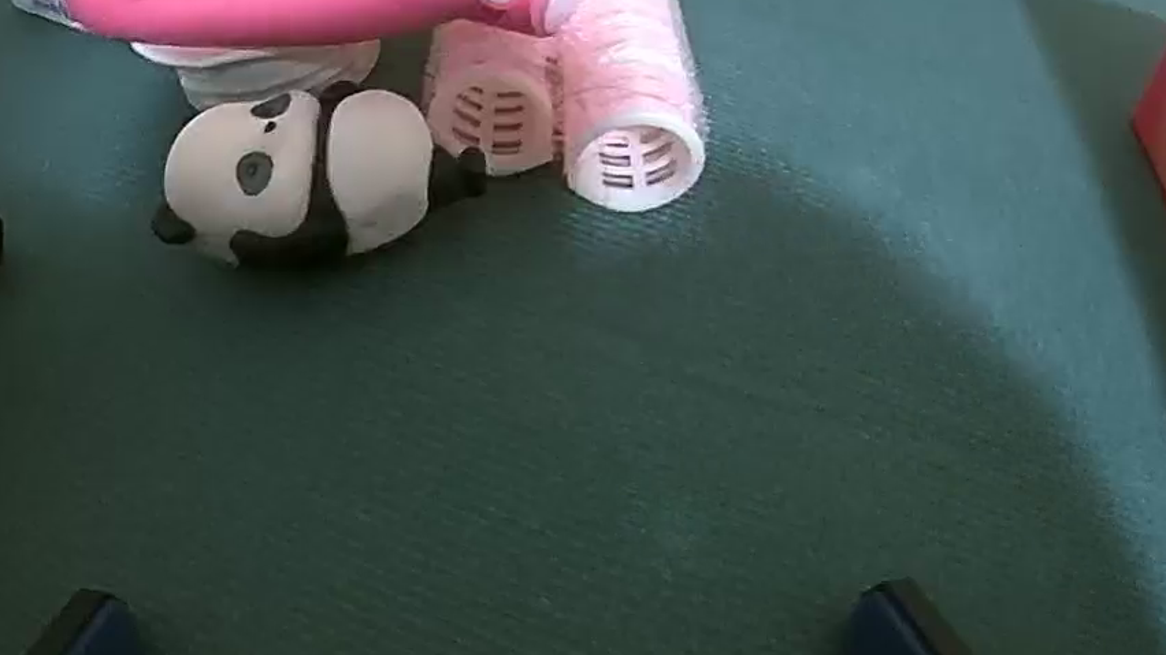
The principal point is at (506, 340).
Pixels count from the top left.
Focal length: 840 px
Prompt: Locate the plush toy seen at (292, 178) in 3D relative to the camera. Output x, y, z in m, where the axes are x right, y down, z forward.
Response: (-0.033, -0.029, 0.132)

